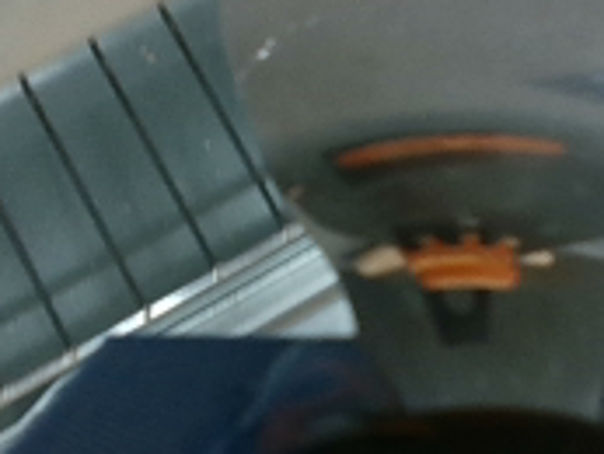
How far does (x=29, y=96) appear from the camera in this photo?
252 mm

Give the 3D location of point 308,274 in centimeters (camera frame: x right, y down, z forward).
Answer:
(0.2, 1.3, 28.8)

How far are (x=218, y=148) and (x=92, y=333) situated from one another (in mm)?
50

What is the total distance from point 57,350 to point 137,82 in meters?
0.064

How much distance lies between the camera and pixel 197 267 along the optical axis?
241 mm

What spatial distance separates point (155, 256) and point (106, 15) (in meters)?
0.096

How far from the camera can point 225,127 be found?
0.812ft

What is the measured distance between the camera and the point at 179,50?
252mm

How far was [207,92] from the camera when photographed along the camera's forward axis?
0.818 feet

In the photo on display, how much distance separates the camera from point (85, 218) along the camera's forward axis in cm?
24.4

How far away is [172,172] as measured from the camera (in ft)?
0.807

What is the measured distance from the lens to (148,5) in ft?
0.511

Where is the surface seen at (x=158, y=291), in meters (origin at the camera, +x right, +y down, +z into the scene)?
(-0.032, 0.014, 0.240)

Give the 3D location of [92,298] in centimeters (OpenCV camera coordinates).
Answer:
(-4.6, 1.6, 24.1)

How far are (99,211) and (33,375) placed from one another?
0.128 feet

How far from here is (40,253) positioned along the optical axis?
0.244 metres
